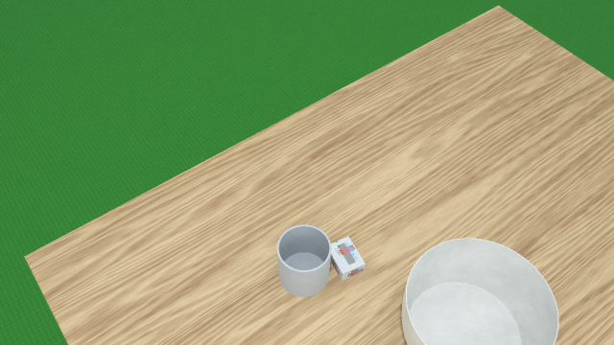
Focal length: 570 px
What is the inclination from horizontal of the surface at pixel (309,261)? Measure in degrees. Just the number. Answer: 0
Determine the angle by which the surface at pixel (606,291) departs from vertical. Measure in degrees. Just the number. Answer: 90
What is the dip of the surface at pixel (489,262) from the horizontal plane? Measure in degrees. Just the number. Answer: 84
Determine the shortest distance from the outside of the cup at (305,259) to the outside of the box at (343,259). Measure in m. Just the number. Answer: 0.010
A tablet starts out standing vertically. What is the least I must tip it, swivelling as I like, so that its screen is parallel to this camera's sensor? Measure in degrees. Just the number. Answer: 52
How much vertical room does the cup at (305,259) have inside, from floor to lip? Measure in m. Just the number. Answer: 0.097
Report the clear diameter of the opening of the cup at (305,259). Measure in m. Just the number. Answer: 0.093
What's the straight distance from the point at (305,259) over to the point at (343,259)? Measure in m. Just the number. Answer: 0.080
